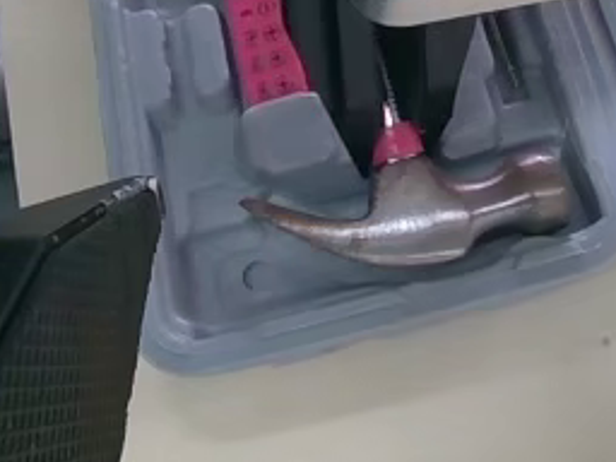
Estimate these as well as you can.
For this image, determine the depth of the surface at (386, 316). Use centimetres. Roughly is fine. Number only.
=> 21
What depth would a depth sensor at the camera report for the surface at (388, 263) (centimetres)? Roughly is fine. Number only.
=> 21
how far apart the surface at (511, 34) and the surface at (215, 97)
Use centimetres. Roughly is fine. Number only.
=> 8
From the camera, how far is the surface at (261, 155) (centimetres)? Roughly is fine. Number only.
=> 23
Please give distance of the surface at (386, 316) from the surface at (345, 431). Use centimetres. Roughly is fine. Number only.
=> 3
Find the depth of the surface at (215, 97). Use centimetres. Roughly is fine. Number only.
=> 24
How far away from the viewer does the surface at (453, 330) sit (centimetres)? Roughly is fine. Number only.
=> 22
